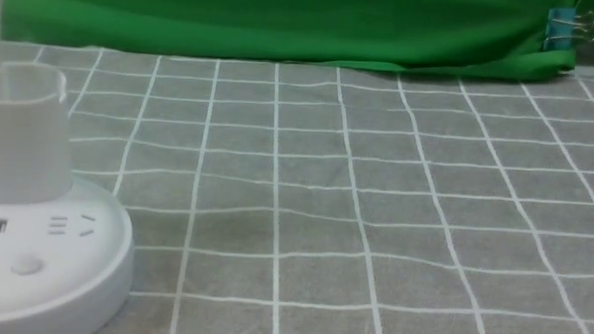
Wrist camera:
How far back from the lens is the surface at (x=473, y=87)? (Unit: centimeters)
It's roughly 63.5 cm from the lens.

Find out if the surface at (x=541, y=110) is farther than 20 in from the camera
Yes.

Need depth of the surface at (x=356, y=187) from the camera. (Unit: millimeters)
Somewhere near 484 mm.

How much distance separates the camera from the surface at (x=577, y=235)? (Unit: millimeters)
Roughly 456 mm.

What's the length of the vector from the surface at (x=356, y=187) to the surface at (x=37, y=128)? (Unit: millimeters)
Close to 198 mm.

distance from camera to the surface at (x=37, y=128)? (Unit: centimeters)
36.9 cm or so.

